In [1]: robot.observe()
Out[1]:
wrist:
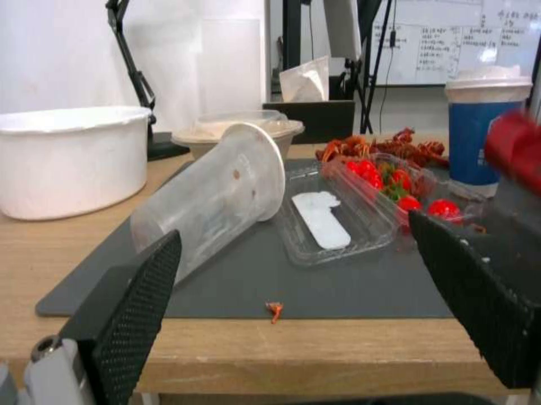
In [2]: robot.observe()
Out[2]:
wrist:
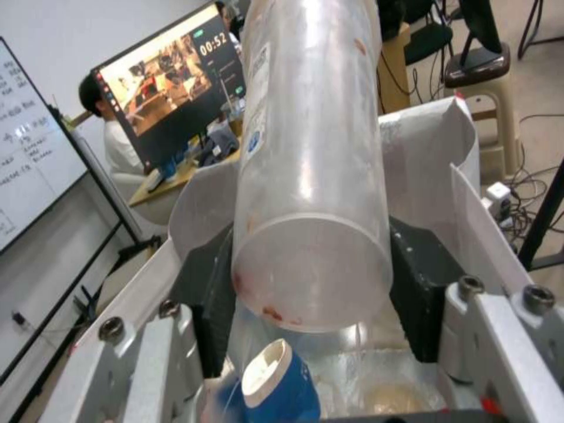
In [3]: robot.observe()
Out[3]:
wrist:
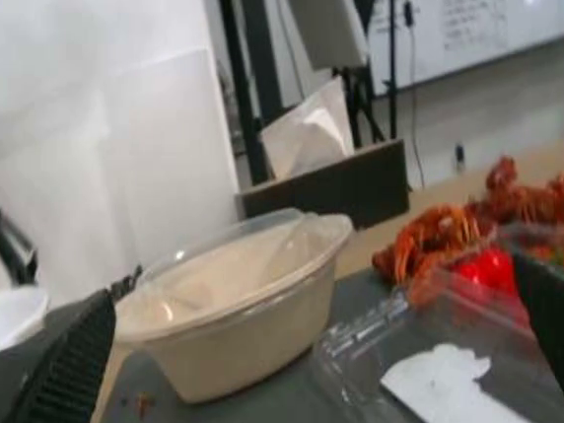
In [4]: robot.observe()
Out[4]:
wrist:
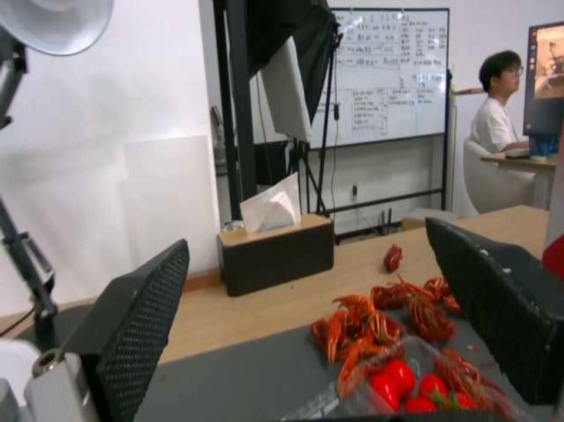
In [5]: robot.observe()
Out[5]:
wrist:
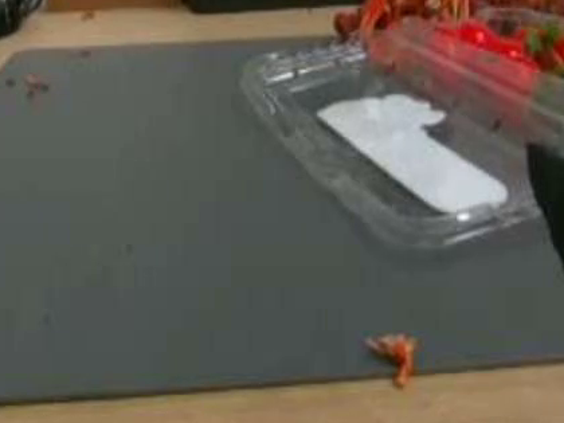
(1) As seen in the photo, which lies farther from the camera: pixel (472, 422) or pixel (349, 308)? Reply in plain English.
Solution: Pixel (349, 308) lies farther out.
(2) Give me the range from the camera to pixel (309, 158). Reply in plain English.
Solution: The depth is 12.3 inches.
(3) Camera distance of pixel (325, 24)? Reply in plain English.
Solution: Maybe 24.1 inches.
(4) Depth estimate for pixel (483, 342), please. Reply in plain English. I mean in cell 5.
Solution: Looks like 7.9 inches.
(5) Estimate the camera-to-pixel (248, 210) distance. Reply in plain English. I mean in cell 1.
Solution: Maybe 10.5 inches.
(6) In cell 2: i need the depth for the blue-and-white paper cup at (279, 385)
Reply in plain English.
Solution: 10.0 inches from the camera.
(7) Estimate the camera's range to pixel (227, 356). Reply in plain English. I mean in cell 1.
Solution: Close to 6.7 inches.
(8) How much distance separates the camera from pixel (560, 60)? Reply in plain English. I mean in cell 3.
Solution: The camera is 119.1 inches from pixel (560, 60).
